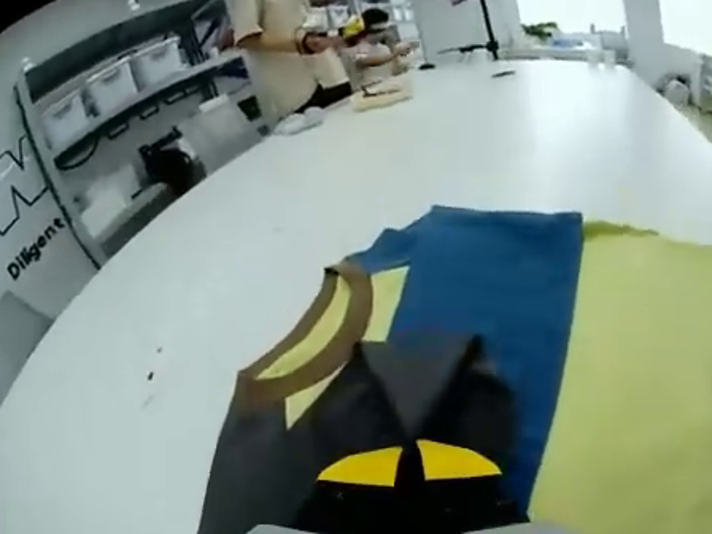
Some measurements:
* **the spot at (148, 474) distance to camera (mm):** 187
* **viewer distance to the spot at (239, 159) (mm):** 932
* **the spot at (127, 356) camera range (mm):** 319
